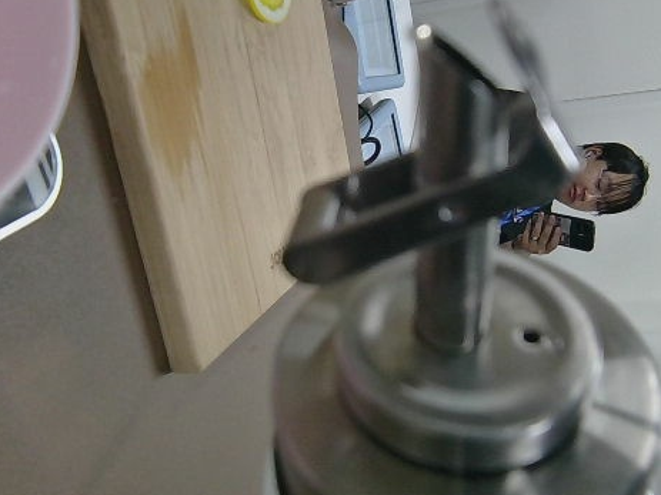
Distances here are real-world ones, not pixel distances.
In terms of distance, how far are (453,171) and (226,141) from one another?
24.3 centimetres

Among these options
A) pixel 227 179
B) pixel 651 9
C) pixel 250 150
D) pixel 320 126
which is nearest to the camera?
pixel 227 179

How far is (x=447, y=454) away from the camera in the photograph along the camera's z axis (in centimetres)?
13.0

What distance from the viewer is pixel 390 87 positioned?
922 mm

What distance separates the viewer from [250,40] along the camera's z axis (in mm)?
377

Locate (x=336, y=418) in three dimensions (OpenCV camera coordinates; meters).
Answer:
(0.001, 0.037, 0.146)

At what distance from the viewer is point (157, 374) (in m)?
0.32

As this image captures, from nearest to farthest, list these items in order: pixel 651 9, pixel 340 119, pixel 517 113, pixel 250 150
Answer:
pixel 517 113, pixel 250 150, pixel 340 119, pixel 651 9

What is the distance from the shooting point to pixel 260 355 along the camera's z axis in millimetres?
406

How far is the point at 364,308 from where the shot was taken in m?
0.16

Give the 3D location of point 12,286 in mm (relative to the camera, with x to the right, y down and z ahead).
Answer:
(-112, 13, 244)

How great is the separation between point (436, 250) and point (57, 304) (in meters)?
0.18

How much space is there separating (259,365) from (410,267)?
25.6 cm

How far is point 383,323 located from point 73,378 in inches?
6.44

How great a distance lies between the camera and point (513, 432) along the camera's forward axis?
0.12 metres

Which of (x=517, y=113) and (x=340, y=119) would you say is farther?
(x=340, y=119)

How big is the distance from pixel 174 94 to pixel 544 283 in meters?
0.21

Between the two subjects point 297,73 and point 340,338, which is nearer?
point 340,338

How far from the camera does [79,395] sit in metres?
0.27

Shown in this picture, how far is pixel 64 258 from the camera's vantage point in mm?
267

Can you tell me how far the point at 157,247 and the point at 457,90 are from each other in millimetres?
215

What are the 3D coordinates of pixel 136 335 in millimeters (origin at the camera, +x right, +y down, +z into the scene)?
(-86, 39, 303)
